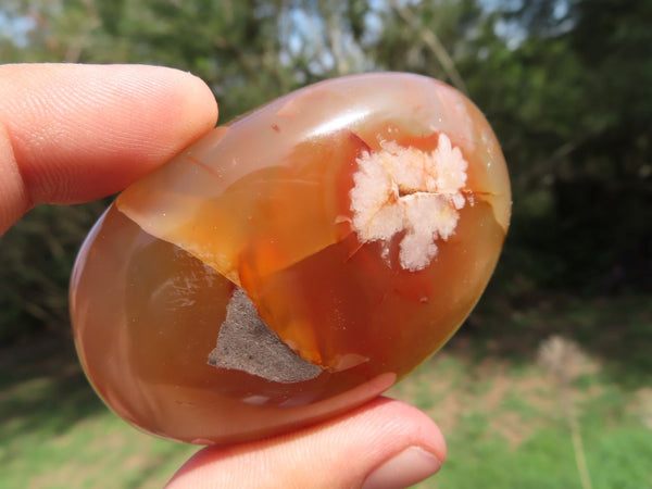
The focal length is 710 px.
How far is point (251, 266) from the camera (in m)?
0.090
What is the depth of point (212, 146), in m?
0.095
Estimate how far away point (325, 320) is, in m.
0.092
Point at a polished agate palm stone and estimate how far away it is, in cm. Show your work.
Position in the image: (292, 260)
Edges: (90, 377), (494, 139)
Size in pixels = √((494 - 90)² + (377 - 139)²) = 469 px
Physical size ≈ 6.1 cm
Depth = focal length × physical size / size in pixels = 710 × 6.1 / 469 = 9.2 cm
